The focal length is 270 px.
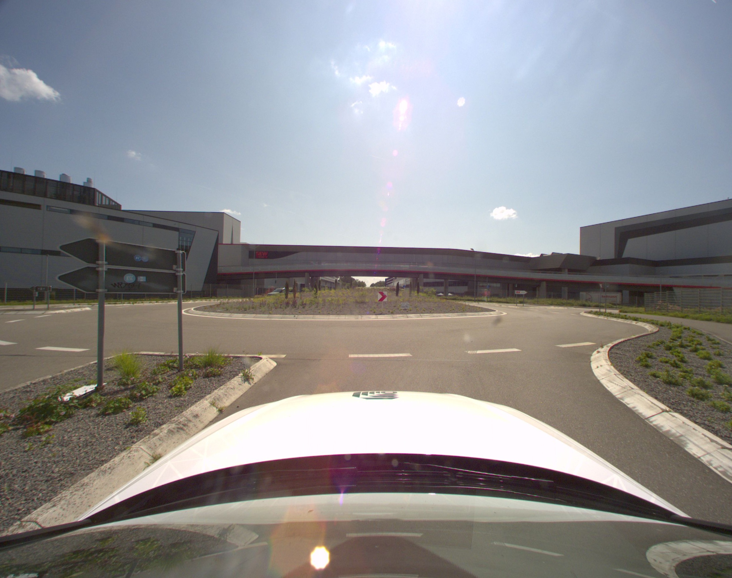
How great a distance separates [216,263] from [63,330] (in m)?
51.6

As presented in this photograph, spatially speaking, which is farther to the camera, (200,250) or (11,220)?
(200,250)

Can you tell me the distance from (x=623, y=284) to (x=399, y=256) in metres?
44.4

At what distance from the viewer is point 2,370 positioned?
5018mm

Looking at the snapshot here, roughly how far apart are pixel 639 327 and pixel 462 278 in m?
47.5

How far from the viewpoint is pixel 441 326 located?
11081 mm

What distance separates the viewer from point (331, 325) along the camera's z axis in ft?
35.7

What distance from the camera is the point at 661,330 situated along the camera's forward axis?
11.3 meters

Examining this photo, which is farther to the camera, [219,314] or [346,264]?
[346,264]

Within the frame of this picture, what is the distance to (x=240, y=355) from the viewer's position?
220 inches

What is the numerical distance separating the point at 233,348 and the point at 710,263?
109390 mm

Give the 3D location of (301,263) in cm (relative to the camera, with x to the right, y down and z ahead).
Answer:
(-1805, -615, 7078)

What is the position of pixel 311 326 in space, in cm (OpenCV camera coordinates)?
(-234, 153, 1068)

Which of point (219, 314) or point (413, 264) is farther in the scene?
point (413, 264)

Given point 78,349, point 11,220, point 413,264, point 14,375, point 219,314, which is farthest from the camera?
point 413,264

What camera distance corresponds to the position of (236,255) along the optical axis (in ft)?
228

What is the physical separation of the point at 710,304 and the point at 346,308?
78.0 feet

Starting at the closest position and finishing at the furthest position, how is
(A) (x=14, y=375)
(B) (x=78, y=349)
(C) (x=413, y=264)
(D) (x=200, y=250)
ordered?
(A) (x=14, y=375), (B) (x=78, y=349), (D) (x=200, y=250), (C) (x=413, y=264)

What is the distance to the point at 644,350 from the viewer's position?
23.5 feet

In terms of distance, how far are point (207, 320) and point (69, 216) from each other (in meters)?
46.1

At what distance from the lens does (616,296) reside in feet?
208

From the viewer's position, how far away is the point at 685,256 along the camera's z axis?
76505 mm

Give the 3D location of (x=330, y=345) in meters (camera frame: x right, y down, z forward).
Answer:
(-1.10, 1.54, 7.35)
